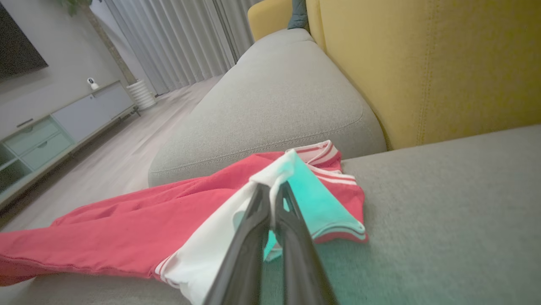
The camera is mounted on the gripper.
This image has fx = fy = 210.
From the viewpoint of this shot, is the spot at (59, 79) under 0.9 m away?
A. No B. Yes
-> A.
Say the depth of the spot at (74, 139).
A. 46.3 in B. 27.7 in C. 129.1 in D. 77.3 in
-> D.
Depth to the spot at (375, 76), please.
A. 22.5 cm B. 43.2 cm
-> B.
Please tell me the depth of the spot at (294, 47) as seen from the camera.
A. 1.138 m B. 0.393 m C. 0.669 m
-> A.
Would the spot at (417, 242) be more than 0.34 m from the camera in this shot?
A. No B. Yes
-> A.
